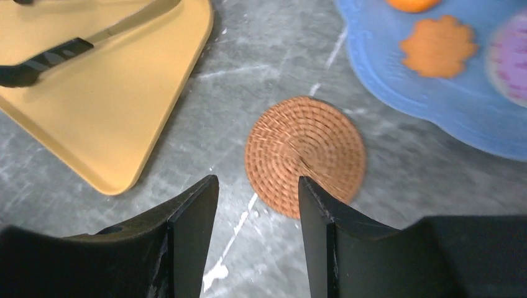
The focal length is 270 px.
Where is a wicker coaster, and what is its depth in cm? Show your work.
Location: (304, 141)
Edge pixels: (246, 173), (360, 137)
Size in the image = sqrt((360 - 246)^2 + (173 - 137)^2) = 120 px
Physical size: about 9.8 cm
Depth = focal length * physical size / size in the image = 270 * 9.8 / 120 = 22.1 cm
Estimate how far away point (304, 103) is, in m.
0.221
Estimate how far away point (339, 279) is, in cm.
7.2
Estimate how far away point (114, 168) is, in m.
0.280
